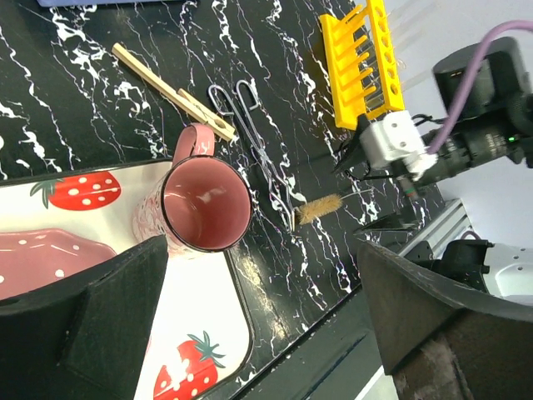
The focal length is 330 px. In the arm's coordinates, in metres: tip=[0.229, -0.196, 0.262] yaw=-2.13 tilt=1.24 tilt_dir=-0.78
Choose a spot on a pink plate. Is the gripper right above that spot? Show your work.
Pink plate: at (39, 257)
Spot straight below the gripper: (138, 278)
Error right in the picture ≈ -0.091 m
Error up in the picture ≈ 0.012 m
Picture right, in the arm's axes = (cos(yaw), sin(yaw)) = (cos(-2.13), sin(-2.13)) = (-0.531, -0.848)
Picture up, in the arm's axes = (-sin(yaw), cos(yaw)) = (0.848, -0.531)
Move = error right * picture right + error up * picture up = -0.091 * (-0.531, -0.848) + 0.012 * (0.848, -0.531) = (0.058, 0.071) m
Goal = tip + move = (0.229, -0.196) + (0.058, 0.071) = (0.287, -0.125) m
Length of the move = sqrt(0.058^2 + 0.071^2) = 0.092 m
Lined up (within 0.02 m)? 0.092 >= 0.02, so no
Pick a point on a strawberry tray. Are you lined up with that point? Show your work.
Strawberry tray: at (201, 341)
Spot straight below the gripper: (138, 278)
Error right in the picture ≈ 0.076 m
Error up in the picture ≈ -0.065 m
Picture right, in the arm's axes = (cos(yaw), sin(yaw)) = (cos(-2.13), sin(-2.13)) = (-0.531, -0.848)
Picture up, in the arm's axes = (-sin(yaw), cos(yaw)) = (0.848, -0.531)
Move = error right * picture right + error up * picture up = 0.076 * (-0.531, -0.848) + (-0.065) * (0.848, -0.531) = (-0.095, -0.030) m
Goal = tip + move = (0.229, -0.196) + (-0.095, -0.030) = (0.134, -0.226) m
Length of the move = sqrt((-0.095)^2 + (-0.030)^2) = 0.100 m
Lined up (within 0.02 m)? 0.100 >= 0.02, so no
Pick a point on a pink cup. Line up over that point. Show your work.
Pink cup: at (198, 206)
Spot straight below the gripper: (138, 278)
Error right in the picture ≈ 0.050 m
Error up in the picture ≈ 0.083 m
Picture right, in the arm's axes = (cos(yaw), sin(yaw)) = (cos(-2.13), sin(-2.13)) = (-0.531, -0.848)
Picture up, in the arm's axes = (-sin(yaw), cos(yaw)) = (0.848, -0.531)
Move = error right * picture right + error up * picture up = 0.050 * (-0.531, -0.848) + 0.083 * (0.848, -0.531) = (0.044, -0.086) m
Goal = tip + move = (0.229, -0.196) + (0.044, -0.086) = (0.273, -0.282) m
Length of the move = sqrt(0.044^2 + (-0.086)^2) = 0.097 m
Lined up already (within 0.02 m)? 0.097 >= 0.02, so no
